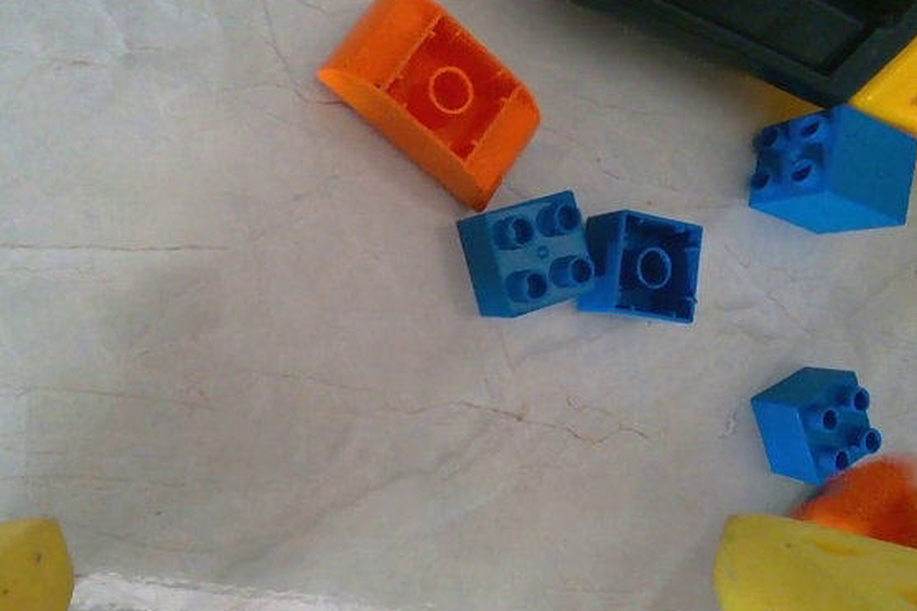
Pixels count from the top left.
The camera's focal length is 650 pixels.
Q1. Edge to edge, how wide is the orange lego near (407,66)? Measure in mm.
A1. Around 36 mm across.

Q2. Give an estimate of the overall length of the orange lego near (407,66). Measure in mm.
A2. It measures roughly 57 mm.

Q3. The orange lego near (407,66) from the studs-up blue brick near (835,168), distance? Measure in mm.
A3. That's roughly 149 mm.

Q4. How do the studs-up blue brick near (835,168) and the orange lego near (407,66) compare, which is closer to the camera?
A4. That would be the orange lego.

